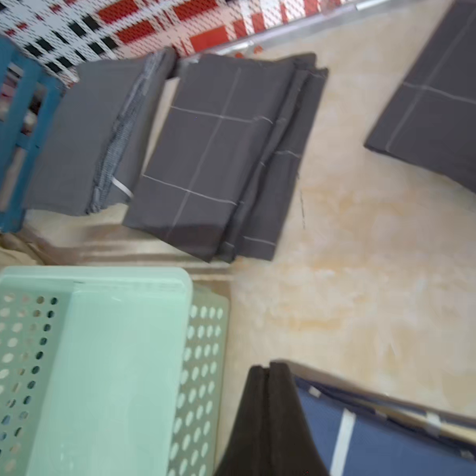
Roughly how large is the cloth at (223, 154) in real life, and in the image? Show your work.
Real size ≈ 23.0 cm
Edge pixels: (193, 255), (253, 60)
Size in the image = √((253 - 193)² + (255 - 60)²) = 204 px
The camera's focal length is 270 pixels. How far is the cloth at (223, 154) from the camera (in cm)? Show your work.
Depth = focal length × real size / size in the image = 270 × 23.0 / 204 = 30.4 cm
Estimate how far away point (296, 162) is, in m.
0.289
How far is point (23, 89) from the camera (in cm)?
43.2
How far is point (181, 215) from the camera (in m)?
0.301
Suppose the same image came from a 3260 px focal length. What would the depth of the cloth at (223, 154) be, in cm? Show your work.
Depth = focal length × real size / size in the image = 3260 × 23.0 / 204 = 367.5 cm
